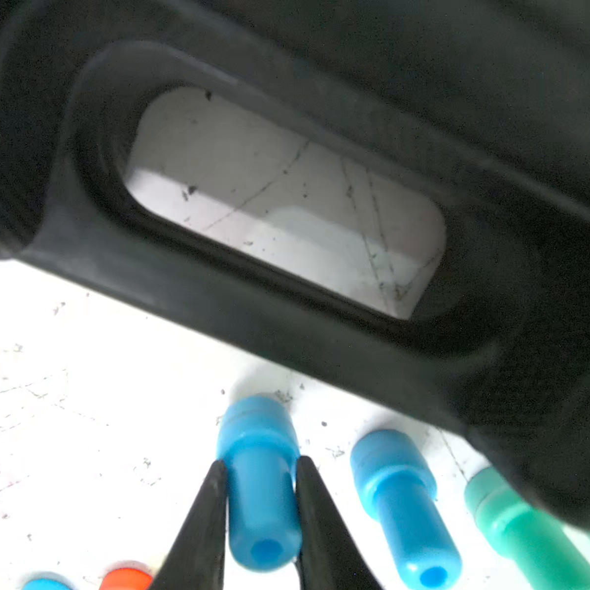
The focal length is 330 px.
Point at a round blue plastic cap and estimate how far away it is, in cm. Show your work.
Pixel: (395, 481)
Edge pixels: (381, 525), (435, 496)
Size in pixels = sqrt((435 - 381)**2 + (525 - 496)**2) = 61 px
Physical size ~ 1.9 cm
Depth = focal length * physical size / size in pixels = 330 * 1.9 / 61 = 10.3 cm
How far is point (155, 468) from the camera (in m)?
0.128
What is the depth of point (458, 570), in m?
0.091
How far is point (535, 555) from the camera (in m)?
0.106
